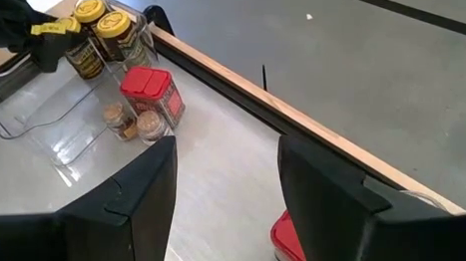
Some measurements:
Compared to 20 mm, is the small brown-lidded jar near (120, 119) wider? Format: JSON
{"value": true}
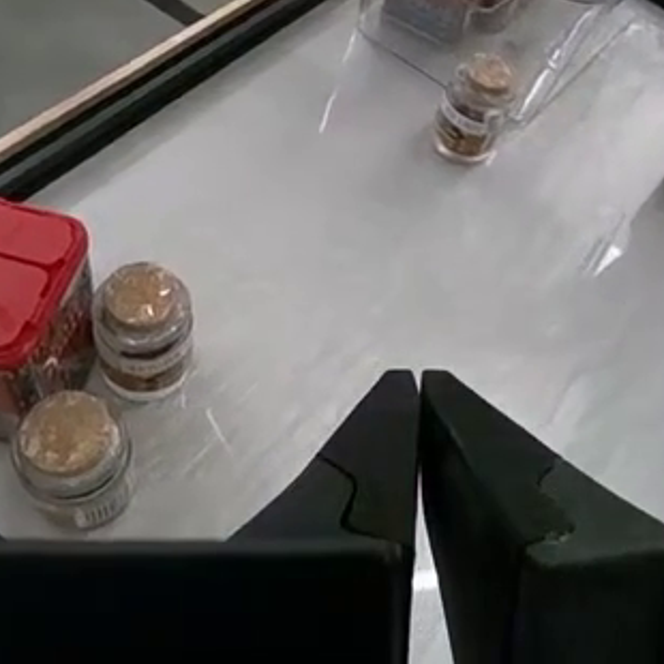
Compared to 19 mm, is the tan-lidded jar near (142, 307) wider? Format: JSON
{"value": true}
